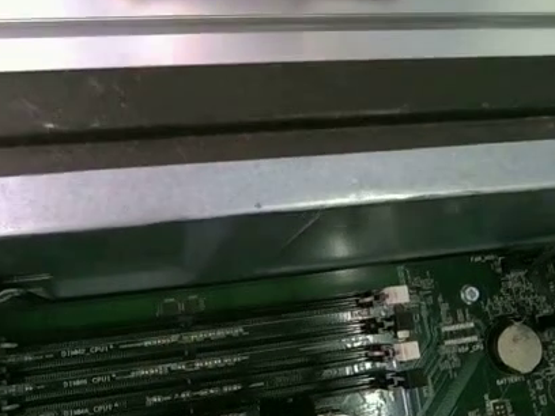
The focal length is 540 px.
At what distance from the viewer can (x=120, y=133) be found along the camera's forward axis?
0.06 m

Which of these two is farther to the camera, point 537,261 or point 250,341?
point 537,261

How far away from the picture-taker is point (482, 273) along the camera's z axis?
0.759ft

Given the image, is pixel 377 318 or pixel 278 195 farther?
pixel 377 318

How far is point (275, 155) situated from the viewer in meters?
0.06

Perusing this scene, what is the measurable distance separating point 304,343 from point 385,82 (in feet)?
0.50

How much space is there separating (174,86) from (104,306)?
151mm

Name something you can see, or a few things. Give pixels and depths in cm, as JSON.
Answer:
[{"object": "grey case wall", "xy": [233, 207], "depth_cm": 6.1}, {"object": "coin battery", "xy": [520, 345], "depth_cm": 22.0}]

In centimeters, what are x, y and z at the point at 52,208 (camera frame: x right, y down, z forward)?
(-2.4, 0.0, 5.7)

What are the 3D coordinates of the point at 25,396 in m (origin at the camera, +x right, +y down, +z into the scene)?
(-0.086, 0.064, 0.179)

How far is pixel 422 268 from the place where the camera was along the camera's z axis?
22.6 centimetres

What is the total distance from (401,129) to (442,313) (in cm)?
17.2

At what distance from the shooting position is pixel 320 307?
0.21m

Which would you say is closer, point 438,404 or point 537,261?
point 438,404

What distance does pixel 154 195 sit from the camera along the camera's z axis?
6.0cm

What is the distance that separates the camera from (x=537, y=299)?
234mm

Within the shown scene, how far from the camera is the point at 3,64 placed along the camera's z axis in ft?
0.77
